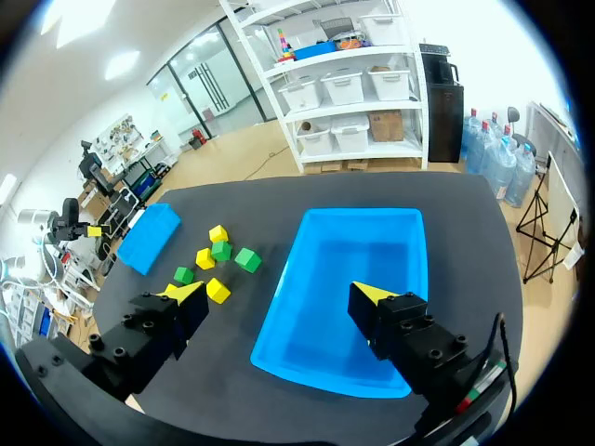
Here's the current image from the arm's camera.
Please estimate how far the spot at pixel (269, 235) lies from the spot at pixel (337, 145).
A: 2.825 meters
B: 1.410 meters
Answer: B: 1.410 meters
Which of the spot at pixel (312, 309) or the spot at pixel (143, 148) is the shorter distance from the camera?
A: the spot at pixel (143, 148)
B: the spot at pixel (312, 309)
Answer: B: the spot at pixel (312, 309)
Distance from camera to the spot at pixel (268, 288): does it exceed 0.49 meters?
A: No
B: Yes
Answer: A: No
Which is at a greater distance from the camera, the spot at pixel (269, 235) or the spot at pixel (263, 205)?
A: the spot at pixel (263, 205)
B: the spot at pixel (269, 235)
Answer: A: the spot at pixel (263, 205)
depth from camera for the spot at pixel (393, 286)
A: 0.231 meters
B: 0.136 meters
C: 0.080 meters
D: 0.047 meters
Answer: A: 0.231 meters
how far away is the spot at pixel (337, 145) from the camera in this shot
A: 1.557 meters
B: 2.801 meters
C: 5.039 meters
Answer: A: 1.557 meters
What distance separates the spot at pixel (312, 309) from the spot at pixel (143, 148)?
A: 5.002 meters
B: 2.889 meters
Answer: A: 5.002 meters
